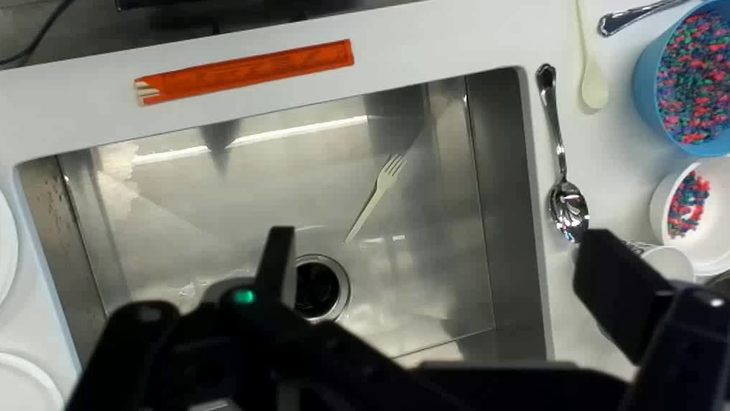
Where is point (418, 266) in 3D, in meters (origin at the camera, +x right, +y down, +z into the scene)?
(0.083, 0.094, 0.820)

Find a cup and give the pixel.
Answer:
(670, 265)

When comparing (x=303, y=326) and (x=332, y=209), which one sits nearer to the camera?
(x=303, y=326)

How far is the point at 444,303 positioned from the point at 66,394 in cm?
53.7

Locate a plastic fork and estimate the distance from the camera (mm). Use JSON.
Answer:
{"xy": [376, 196], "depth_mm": 779}

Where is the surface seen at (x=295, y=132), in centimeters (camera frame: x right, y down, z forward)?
(-9.8, -10.2, 72.7)

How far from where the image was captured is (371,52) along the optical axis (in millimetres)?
567

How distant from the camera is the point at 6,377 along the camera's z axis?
0.523 meters

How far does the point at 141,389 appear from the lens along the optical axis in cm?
8.5

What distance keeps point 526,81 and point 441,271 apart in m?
0.333

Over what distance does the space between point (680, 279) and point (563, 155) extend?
188mm

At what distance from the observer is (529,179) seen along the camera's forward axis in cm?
66.0

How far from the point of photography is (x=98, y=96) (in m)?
0.505

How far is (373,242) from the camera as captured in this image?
2.600ft

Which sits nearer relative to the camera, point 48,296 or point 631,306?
point 631,306

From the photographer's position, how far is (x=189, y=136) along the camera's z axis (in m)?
0.690

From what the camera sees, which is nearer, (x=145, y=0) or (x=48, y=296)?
(x=48, y=296)

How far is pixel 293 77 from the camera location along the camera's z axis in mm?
551

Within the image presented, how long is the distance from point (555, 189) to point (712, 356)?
22.84 inches
